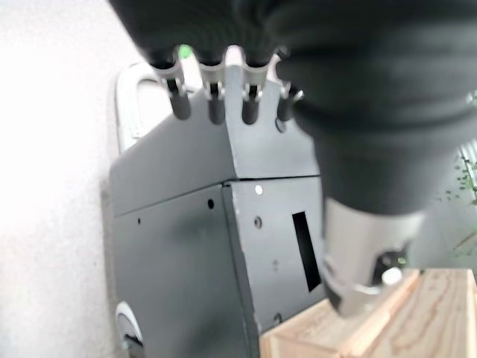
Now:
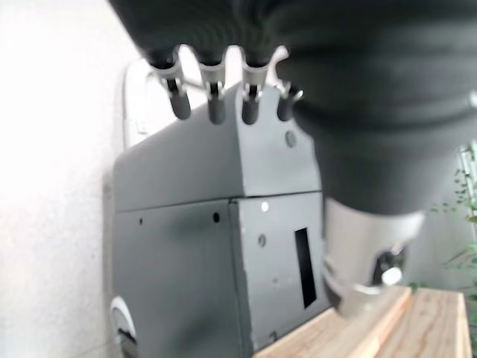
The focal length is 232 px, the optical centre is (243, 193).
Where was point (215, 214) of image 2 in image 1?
[210, 200]
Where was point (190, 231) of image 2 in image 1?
[187, 222]
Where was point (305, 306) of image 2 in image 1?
[310, 290]
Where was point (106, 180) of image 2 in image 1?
[103, 186]
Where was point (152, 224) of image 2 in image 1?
[150, 223]
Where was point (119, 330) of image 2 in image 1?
[126, 335]
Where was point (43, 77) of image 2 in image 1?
[35, 90]
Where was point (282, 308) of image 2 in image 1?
[285, 290]
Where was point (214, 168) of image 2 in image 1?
[205, 155]
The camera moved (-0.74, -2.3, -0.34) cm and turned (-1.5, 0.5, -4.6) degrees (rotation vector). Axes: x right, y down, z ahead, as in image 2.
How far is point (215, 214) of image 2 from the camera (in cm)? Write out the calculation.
Match in image 1: (210, 200)
Lens distortion: small
Without the rotation = (210, 200) rotated by (1.5, -0.5, 4.6) degrees = (208, 191)
Disparity in y = 191 - 214 = -23 px
Pixels from centre = 191 - 193 = -2 px
Depth = (focal length * move down - pixels from centre * move ahead) / disparity = (232 * (-2.3) - (-2) * (-0.34)) / (-23) = (-533.6 - 0.68) / (-23) = -534.28 / (-23) = 23.2 cm
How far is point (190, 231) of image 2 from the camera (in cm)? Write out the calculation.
Match in image 1: (187, 222)
Lens distortion: small
Without the rotation = (187, 222) rotated by (1.5, -0.5, 4.6) degrees = (183, 211)
Disparity in y = 211 - 231 = -20 px
Pixels from centre = 211 - 193 = 18 px
Depth = (focal length * move down - pixels from centre * move ahead) / disparity = (232 * (-2.3) - 18 * (-0.34)) / (-20) = (-533.6 - (-6.12)) / (-20) = -527.48 / (-20) = 26.4 cm
